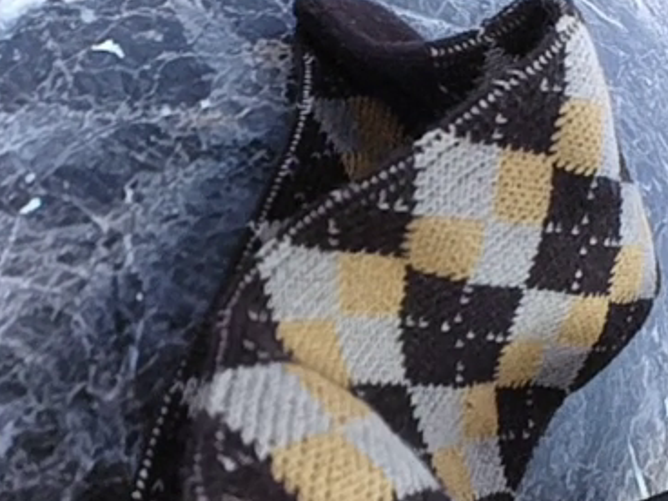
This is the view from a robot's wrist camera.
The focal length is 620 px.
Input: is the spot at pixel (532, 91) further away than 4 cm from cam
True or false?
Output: True
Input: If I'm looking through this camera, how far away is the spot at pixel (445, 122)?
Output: 8.7 cm
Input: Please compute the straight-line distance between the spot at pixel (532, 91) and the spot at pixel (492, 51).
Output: 1.1 cm
